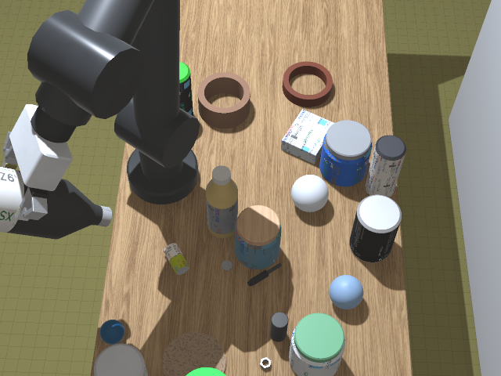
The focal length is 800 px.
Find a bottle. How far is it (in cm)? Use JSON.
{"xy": [221, 203], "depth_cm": 131.2}
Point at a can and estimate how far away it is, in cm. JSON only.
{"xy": [385, 166], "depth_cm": 136.5}
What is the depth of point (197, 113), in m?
1.560
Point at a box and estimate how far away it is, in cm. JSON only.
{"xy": [306, 136], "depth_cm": 149.6}
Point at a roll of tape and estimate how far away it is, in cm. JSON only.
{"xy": [224, 86], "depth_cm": 157.3}
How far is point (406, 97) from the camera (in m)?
2.600
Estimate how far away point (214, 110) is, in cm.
150.5
